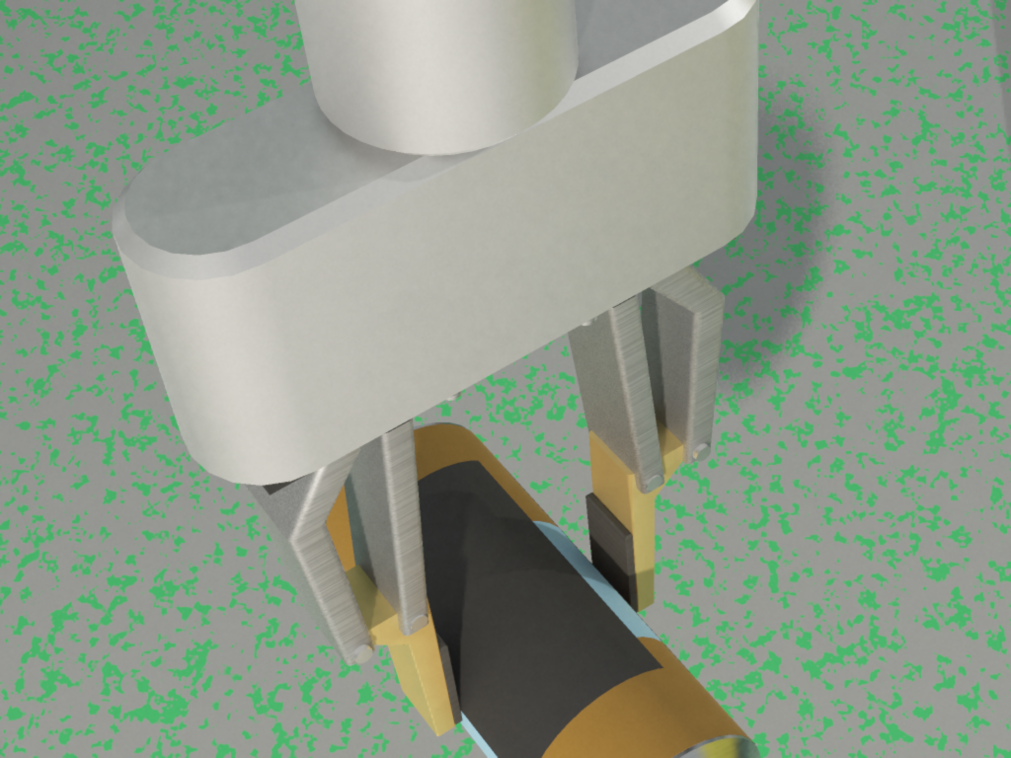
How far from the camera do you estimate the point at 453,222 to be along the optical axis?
1.122 feet

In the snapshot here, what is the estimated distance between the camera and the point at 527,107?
326 mm

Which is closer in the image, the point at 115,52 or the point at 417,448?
the point at 417,448

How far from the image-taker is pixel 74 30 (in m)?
0.74

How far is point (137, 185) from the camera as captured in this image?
0.33m

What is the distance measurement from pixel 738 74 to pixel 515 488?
0.17 m

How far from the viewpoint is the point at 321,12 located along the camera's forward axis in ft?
1.03

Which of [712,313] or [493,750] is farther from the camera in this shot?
[493,750]

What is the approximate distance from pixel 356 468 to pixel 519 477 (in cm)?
25.0

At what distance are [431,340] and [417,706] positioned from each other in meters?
0.14

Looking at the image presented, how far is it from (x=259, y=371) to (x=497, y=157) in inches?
2.31

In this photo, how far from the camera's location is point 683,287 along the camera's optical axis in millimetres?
409

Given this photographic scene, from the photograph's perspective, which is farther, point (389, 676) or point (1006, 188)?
point (1006, 188)

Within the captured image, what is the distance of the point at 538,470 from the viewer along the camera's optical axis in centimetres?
65.2

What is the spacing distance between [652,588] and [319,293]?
18.2 cm

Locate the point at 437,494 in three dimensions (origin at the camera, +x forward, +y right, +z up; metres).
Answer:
(0.487, -0.018, -0.031)

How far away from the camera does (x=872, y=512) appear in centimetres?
64.6

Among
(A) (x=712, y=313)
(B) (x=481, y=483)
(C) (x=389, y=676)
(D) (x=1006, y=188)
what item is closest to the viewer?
(A) (x=712, y=313)

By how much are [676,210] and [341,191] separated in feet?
0.27

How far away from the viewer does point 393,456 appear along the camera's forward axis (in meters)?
0.39

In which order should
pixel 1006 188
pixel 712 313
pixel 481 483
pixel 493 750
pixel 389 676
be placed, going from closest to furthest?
1. pixel 712 313
2. pixel 493 750
3. pixel 481 483
4. pixel 389 676
5. pixel 1006 188

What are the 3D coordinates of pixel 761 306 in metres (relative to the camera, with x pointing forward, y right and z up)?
(0.682, 0.095, 0.027)

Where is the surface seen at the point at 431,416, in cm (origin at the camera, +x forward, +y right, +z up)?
(66.1, -2.6, -1.4)
